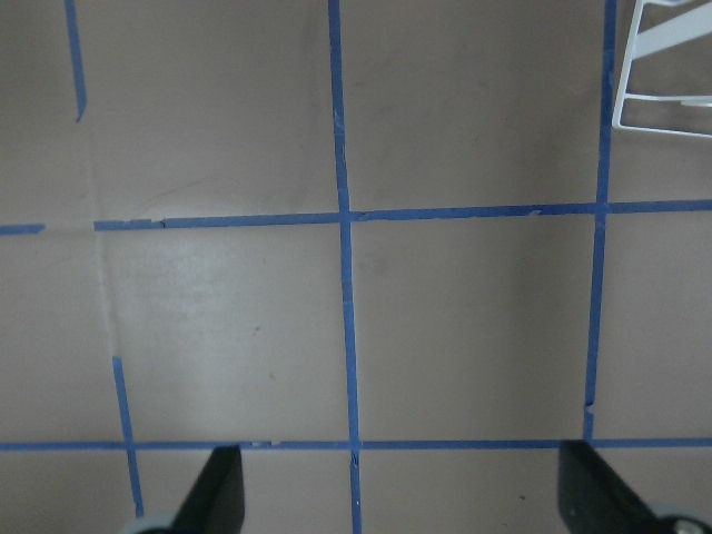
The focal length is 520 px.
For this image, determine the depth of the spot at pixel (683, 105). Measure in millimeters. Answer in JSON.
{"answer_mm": 454}
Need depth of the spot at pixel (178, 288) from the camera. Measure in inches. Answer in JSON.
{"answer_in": 20.5}
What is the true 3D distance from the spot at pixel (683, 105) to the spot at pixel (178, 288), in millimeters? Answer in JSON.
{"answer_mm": 501}
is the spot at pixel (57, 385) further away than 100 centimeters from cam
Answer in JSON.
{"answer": false}
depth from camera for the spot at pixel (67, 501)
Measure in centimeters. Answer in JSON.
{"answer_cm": 58.2}
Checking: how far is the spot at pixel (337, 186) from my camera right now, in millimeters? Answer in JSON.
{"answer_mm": 490}
